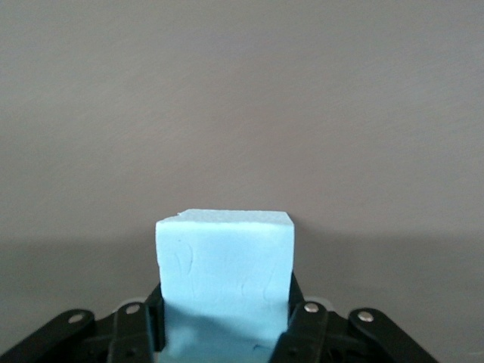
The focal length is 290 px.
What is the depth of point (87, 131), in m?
0.17
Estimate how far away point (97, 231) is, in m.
0.18
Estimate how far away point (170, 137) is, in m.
0.17
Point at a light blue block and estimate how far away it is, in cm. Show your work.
Location: (225, 260)
Edge pixels: (161, 285), (289, 286)
Size in the image = √((289 - 161)² + (286 - 285)²) = 128 px
Physical size ≈ 5.2 cm
Depth = focal length · physical size / size in the image = 290 · 5.2 / 128 = 11.8 cm
